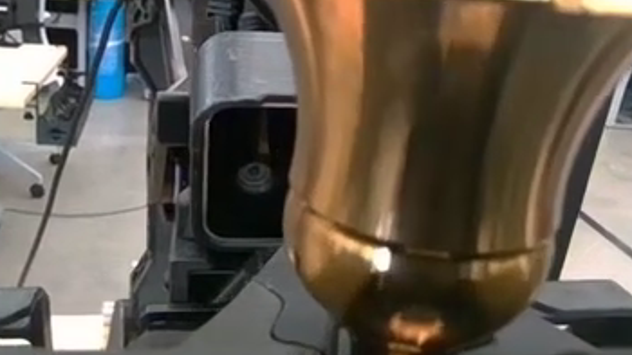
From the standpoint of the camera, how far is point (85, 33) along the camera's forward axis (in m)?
3.764

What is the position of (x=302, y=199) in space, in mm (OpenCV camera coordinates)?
(-2, 2, 68)

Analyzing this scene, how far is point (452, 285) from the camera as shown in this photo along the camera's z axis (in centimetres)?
6.1

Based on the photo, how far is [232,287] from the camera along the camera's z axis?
14.7 centimetres

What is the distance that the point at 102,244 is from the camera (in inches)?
95.25

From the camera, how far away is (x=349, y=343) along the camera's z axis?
69 mm

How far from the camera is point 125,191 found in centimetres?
285.8

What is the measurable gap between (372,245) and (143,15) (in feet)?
1.442

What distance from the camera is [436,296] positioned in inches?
2.43

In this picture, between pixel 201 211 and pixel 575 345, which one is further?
pixel 201 211

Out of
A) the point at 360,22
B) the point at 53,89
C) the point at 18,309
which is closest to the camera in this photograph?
the point at 360,22

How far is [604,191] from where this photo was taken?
3.418 metres

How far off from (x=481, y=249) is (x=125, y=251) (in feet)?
8.183

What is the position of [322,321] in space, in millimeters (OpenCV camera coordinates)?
(1, 16, 67)

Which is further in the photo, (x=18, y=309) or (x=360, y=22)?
(x=18, y=309)

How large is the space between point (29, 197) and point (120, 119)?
3.949ft

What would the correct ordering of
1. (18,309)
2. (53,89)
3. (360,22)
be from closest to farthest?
(360,22) → (18,309) → (53,89)

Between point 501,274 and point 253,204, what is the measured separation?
89 mm

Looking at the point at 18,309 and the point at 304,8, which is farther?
the point at 18,309

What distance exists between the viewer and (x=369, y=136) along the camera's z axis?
0.058 metres

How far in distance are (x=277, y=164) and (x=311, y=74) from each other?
0.081 m

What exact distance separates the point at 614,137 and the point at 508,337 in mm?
4965

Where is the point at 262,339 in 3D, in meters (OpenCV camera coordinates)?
(-0.006, 0.017, 0.061)
